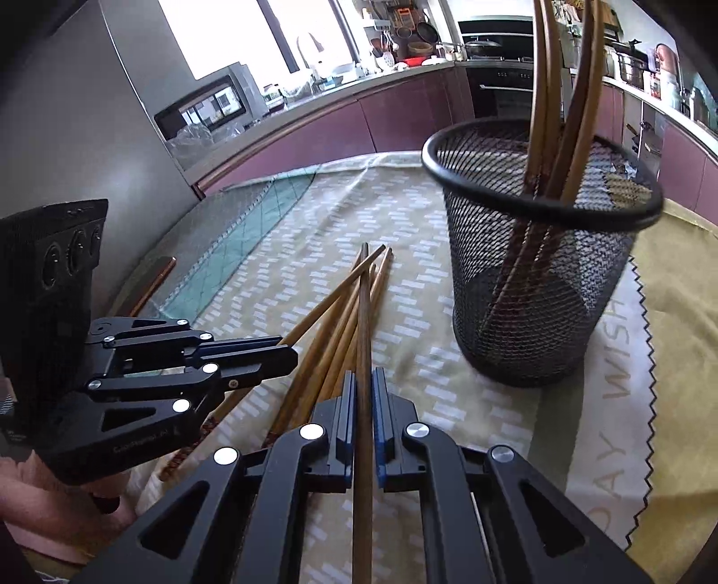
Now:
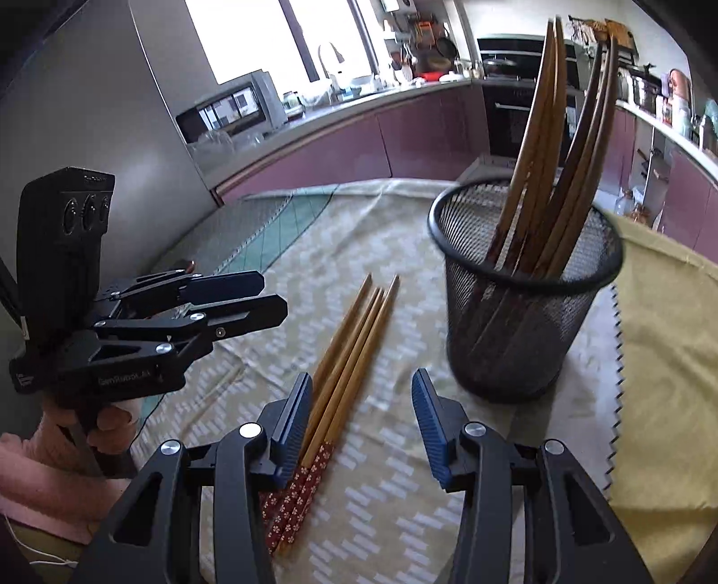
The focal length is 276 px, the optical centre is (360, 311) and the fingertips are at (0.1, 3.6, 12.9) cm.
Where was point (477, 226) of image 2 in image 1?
[480, 166]
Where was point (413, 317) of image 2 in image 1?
[412, 293]
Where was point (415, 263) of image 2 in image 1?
[409, 234]
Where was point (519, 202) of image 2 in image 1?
[528, 138]
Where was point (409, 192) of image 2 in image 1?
[397, 164]
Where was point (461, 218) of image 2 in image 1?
[461, 158]
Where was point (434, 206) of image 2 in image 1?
[428, 145]
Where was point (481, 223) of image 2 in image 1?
[483, 165]
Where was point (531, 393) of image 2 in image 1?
[556, 374]
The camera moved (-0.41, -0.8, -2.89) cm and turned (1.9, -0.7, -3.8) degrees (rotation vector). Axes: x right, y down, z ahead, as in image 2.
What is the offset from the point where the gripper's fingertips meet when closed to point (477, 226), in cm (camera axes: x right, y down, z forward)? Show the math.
Same point in image 1: (480, 166)
Lens distortion: too large to triangulate
Estimated depth ≈ 12.9 cm
Right of the camera ≈ 6.0 cm
Down from the camera ≈ -4.4 cm
From the fingertips = (right, down, depth) - fingertips = (6.0, -4.4, 12.9) - (0.1, 3.6, 12.9) = (5.9, -8.0, 0.0) cm
Between the fingers? no
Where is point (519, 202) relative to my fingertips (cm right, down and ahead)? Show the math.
Same point in image 1: (528, 138)
Lens distortion: too large to triangulate
Estimated depth ≈ 12.0 cm
Right of the camera ≈ 8.4 cm
Down from the camera ≈ -5.7 cm
From the fingertips = (right, down, depth) - fingertips = (8.4, -5.7, 12.0) - (0.1, 3.6, 12.9) = (8.3, -9.3, -0.9) cm
Between the fingers? no
